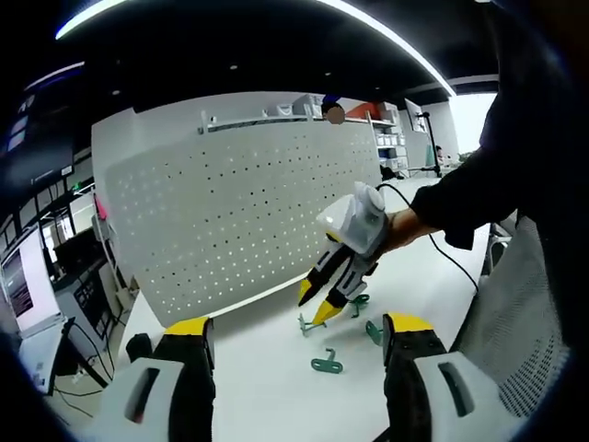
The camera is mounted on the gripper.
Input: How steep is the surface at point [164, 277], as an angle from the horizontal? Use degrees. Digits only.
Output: 90
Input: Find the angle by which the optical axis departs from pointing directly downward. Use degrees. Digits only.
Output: 76
